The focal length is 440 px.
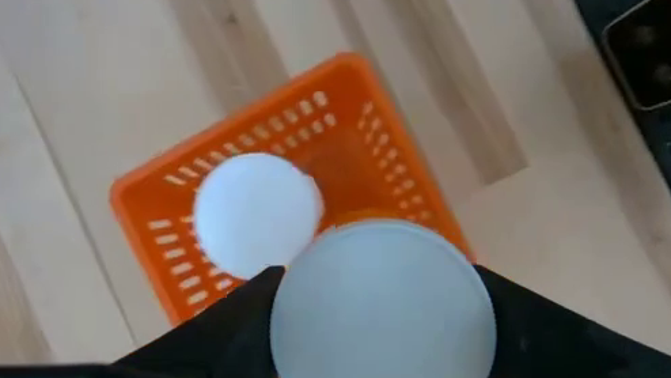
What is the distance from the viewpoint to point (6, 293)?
0.764 ft

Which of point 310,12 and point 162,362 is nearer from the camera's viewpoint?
point 162,362

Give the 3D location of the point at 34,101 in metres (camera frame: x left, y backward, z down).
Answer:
(0.161, -0.236, -0.047)

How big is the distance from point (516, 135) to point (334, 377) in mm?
168

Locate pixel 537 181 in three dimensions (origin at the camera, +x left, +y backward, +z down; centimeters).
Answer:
(-9.8, -21.3, -0.3)

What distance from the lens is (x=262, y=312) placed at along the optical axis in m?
0.082

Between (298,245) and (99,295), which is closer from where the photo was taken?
(298,245)

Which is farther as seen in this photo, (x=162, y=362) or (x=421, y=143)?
(x=421, y=143)

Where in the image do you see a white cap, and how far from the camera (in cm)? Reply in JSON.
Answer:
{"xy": [383, 331], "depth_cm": 8.5}

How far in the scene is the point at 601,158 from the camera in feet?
0.691

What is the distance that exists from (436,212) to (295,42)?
0.119 meters

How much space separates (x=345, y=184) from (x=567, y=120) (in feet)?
0.366

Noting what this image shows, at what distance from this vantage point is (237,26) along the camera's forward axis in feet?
0.750

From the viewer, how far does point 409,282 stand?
0.085 metres

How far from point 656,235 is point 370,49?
6.52 inches

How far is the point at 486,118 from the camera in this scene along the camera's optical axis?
21.6 cm

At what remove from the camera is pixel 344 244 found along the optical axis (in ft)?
0.277

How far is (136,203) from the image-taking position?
17.5cm
